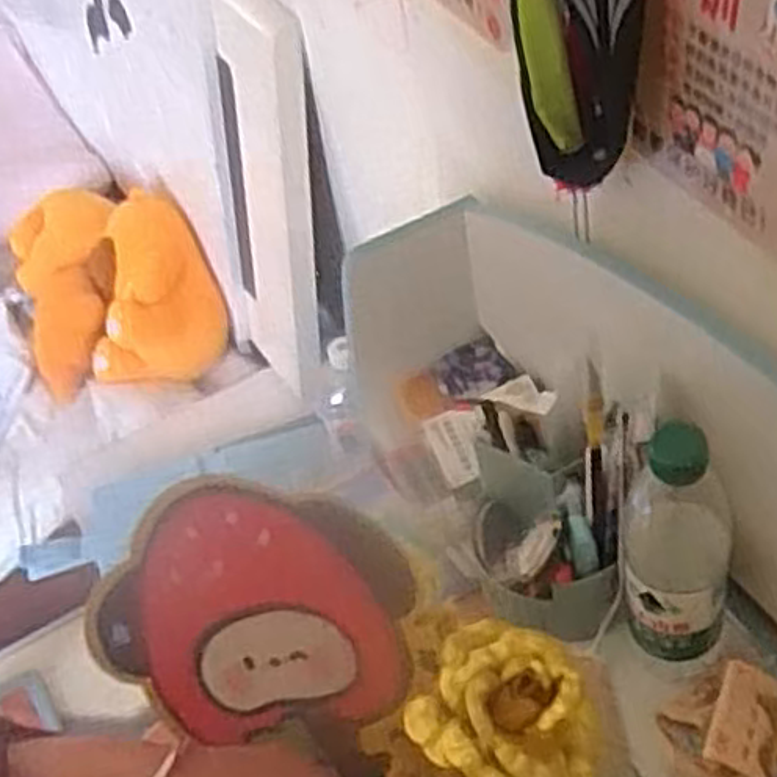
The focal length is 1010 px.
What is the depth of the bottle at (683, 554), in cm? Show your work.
Edges: (675, 417), (675, 662)
Physical size ≈ 14.5 cm
Size in pixels = 662 − 417 = 245 px
Depth = focal length × physical size ÷ size in pixels = 1010 × 14.5 ÷ 245 = 59.8 cm
